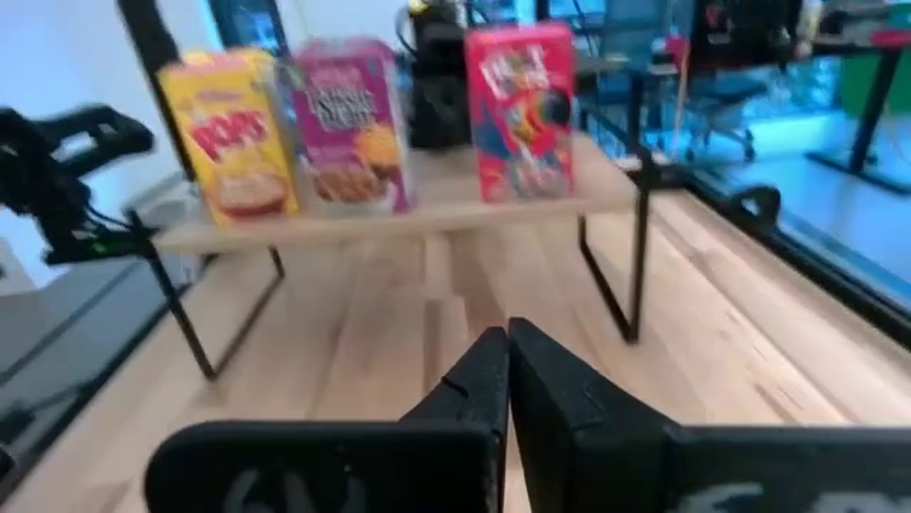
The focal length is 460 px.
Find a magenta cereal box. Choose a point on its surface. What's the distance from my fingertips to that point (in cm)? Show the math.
Where the fingertips would meet: at (509, 336), depth ≈ 10.9 cm
Magenta cereal box: at (346, 91), depth ≈ 33.2 cm
Ahead = object depth - fingertip depth = 33.2 - 10.9 = 22.3 cm
Right of the fingertips ≈ -9.5 cm
Down from the fingertips ≈ -13.8 cm
Straight-line distance = √(ahead² + right² + down²) = √(22.3² + (-9.5)² + (-13.8)²) = 27.9 cm
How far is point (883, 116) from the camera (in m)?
2.995
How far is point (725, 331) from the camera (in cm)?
43.2
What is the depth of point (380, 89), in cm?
32.9
